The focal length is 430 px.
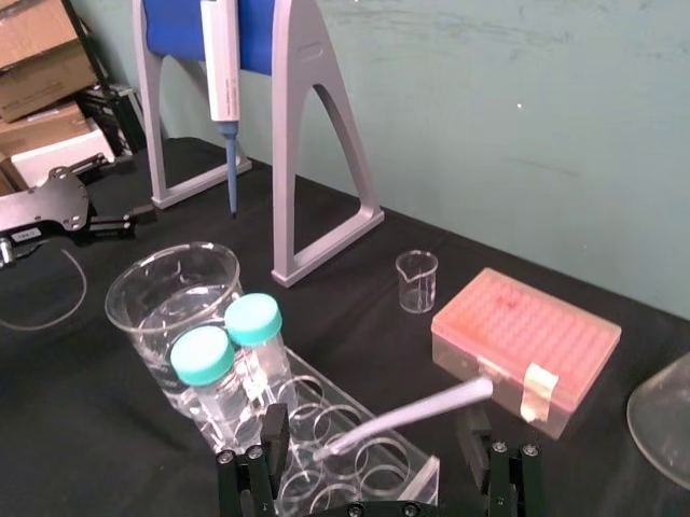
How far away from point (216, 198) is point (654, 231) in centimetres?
63.9

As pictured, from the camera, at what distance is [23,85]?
143.6 centimetres

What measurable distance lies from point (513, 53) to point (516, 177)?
19.2 cm

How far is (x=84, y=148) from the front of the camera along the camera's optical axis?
1.510m

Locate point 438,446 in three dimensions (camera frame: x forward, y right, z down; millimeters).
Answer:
(311, 65, 133)

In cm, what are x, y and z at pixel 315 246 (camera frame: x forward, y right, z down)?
(49.3, -3.9, -2.2)

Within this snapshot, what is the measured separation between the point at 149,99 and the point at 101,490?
454 millimetres

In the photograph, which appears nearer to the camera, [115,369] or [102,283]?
[115,369]

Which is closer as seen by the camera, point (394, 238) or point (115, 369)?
point (115, 369)

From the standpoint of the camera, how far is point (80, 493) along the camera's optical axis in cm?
30.7

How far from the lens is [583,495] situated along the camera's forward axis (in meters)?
0.275

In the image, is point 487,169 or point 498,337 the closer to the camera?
point 498,337

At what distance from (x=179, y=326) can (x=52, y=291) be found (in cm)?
33.8

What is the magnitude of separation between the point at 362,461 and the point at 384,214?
1.076 feet

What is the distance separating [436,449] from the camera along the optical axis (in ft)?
1.016

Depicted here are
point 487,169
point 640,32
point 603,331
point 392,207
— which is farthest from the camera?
point 392,207

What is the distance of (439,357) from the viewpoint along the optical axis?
0.358 metres

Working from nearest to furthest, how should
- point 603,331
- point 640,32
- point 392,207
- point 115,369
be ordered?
1. point 603,331
2. point 115,369
3. point 640,32
4. point 392,207

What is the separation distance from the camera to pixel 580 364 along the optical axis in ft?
0.964

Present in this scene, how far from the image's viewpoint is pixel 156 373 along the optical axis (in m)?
0.306

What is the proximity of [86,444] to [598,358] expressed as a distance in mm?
396

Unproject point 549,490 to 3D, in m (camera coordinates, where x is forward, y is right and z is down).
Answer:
(0.280, 0.133, 0.150)

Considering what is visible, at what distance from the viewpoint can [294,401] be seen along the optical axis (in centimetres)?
29.9
